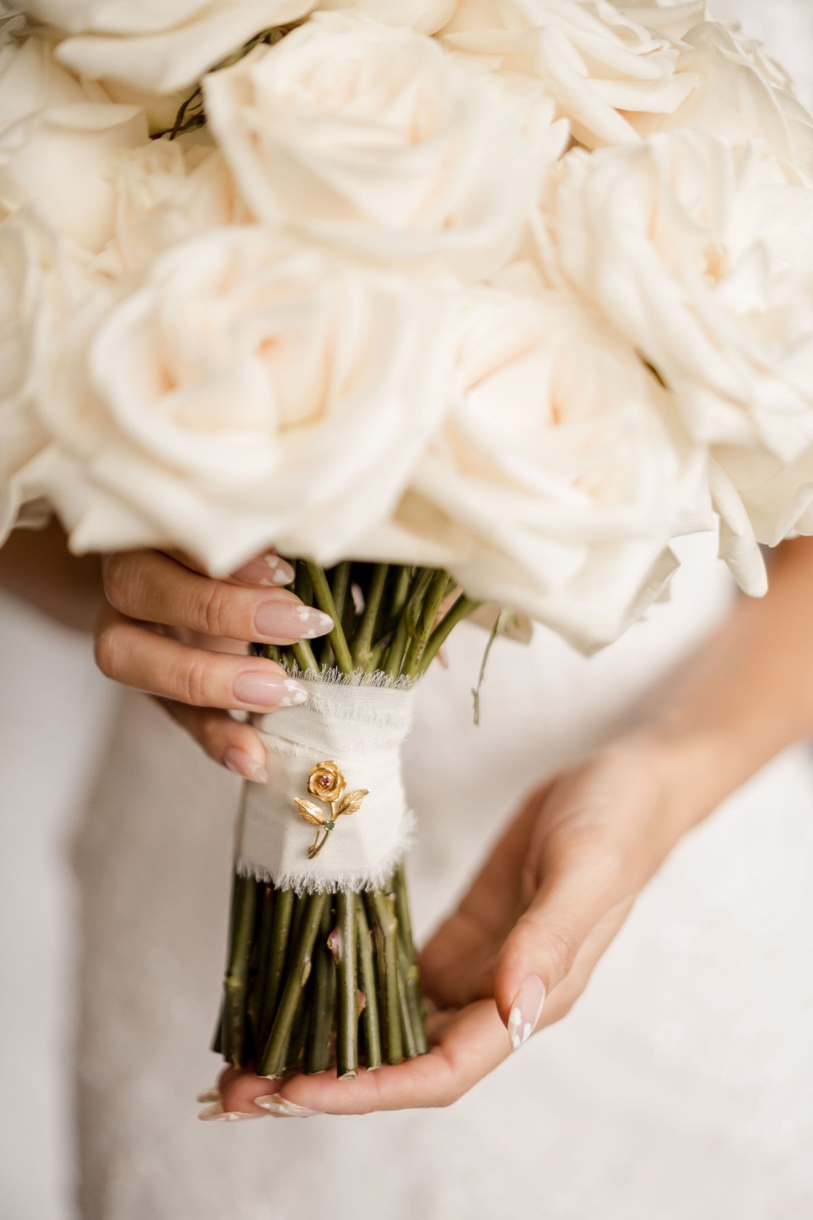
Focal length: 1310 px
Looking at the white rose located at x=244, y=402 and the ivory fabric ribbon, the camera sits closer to the white rose.
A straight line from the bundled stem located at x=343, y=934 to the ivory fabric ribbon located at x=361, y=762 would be 4.4 centimeters long.
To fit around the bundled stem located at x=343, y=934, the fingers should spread 4.3 centimeters.
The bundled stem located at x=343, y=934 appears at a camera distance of 33.0 centimeters.
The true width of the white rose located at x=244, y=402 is 7.5 centimeters.
